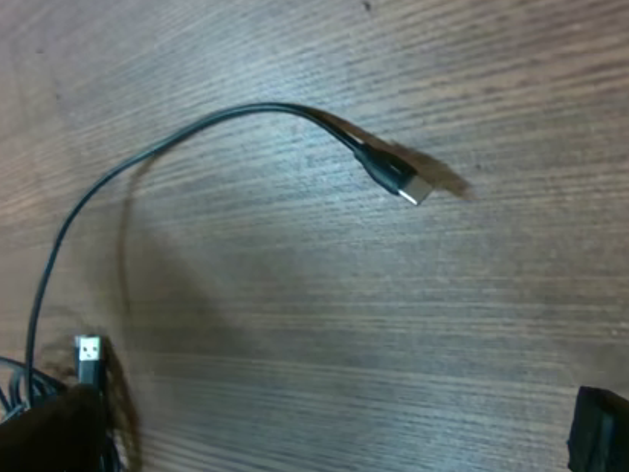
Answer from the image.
I'd like the distance from the camera to the spot at pixel (45, 294).
A) 161 millimeters B) 312 millimeters
-> B
Work out whether the spot at pixel (310, 20) or the spot at pixel (614, 69) is the more distant one.
A) the spot at pixel (614, 69) B) the spot at pixel (310, 20)
-> B
Tell me the distance from the camera to the spot at pixel (351, 371).
A) 84 millimeters B) 185 millimeters C) 125 millimeters
-> B
